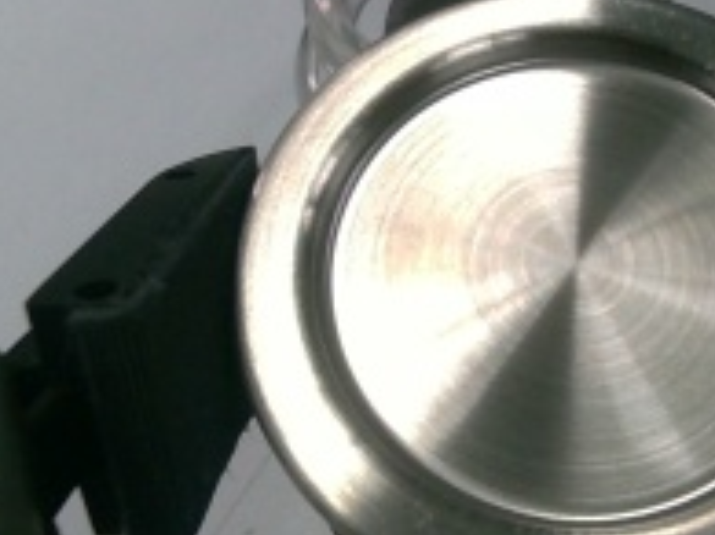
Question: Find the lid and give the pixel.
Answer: (573, 305)

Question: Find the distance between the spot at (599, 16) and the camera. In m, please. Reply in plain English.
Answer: Around 0.089 m.

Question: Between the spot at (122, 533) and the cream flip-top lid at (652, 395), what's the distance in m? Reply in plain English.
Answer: I'd need a view that shows the cream flip-top lid, and this one doesn't.

